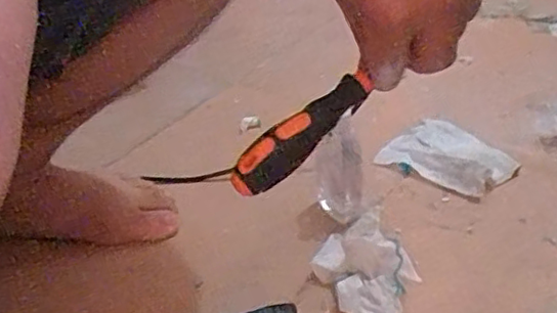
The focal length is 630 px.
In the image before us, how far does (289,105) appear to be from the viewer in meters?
0.851

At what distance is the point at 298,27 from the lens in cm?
103.7

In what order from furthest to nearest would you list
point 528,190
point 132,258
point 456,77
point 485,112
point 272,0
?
point 272,0 → point 456,77 → point 485,112 → point 528,190 → point 132,258

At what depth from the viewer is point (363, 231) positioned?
0.543 m

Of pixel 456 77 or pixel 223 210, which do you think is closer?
pixel 223 210

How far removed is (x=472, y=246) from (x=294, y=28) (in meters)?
0.554

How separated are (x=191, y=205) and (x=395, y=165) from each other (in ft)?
0.741

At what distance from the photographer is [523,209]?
63.2 cm

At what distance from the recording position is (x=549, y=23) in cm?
101.7

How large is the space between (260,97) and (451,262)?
1.260 ft

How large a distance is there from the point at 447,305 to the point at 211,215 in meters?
0.248

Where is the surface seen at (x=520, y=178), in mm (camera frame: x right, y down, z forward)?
(259, 24, 670)

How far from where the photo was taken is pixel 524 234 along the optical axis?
597 mm

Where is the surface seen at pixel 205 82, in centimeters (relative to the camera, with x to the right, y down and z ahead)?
(-10.0, -10.1, 86.7)

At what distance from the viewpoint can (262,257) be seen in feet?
1.965

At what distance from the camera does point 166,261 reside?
1.939ft

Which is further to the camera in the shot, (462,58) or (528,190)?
(462,58)

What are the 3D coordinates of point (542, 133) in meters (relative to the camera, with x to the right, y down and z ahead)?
(0.309, -0.027, 0.732)

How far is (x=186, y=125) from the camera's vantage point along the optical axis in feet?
2.600

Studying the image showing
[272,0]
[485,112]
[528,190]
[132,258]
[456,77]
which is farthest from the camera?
[272,0]

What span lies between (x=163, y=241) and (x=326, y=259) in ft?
0.529

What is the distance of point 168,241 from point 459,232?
278 mm

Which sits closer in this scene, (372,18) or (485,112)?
(372,18)
